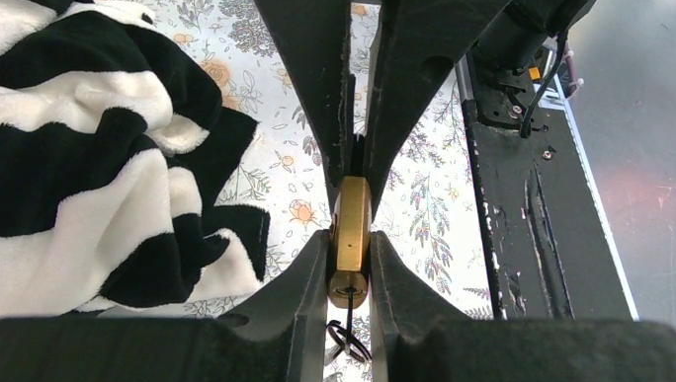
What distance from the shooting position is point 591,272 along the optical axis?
0.36 meters

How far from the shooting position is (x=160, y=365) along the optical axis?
3.2 cm

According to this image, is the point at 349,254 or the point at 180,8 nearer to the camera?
the point at 349,254

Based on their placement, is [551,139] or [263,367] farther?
[551,139]

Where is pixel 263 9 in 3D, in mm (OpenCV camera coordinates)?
(-15, -36, 84)

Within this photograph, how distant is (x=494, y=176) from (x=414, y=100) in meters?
0.31

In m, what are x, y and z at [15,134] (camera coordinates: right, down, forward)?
(-0.164, -0.029, 0.221)

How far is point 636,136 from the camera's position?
1.504ft

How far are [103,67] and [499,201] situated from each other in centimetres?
32.3

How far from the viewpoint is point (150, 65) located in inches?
11.87

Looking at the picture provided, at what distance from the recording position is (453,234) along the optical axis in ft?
1.15

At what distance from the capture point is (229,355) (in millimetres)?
38

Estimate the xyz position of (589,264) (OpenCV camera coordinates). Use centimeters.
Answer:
(21.9, 6.4, 35.9)

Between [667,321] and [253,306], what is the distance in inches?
16.06

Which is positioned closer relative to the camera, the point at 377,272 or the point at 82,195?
the point at 377,272

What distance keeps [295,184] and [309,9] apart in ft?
0.87

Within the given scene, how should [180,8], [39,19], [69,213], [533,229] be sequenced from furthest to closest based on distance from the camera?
[180,8], [533,229], [39,19], [69,213]

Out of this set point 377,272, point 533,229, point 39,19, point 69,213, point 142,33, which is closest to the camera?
point 377,272

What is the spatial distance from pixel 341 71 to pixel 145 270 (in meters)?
0.19

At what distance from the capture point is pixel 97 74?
26.8 centimetres

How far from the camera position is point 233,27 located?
1.357ft

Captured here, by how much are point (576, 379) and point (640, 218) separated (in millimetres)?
462

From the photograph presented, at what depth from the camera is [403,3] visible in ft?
0.26
